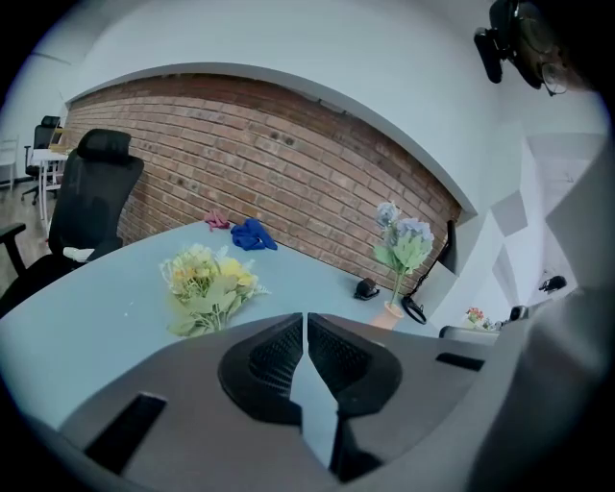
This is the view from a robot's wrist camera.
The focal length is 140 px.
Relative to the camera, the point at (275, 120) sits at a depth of 20.3in.
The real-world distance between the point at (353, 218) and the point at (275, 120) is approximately 22.4in.
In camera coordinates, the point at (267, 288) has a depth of 13.6in.
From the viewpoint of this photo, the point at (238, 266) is 9.5in away.
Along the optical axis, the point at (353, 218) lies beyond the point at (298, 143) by 4.1in.
